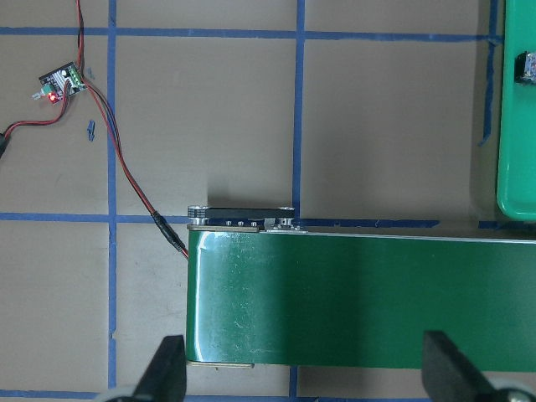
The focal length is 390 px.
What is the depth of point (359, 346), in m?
0.437
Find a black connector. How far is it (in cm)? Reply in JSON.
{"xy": [166, 229], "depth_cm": 50.3}
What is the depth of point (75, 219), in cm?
50.6
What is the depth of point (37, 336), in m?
0.514
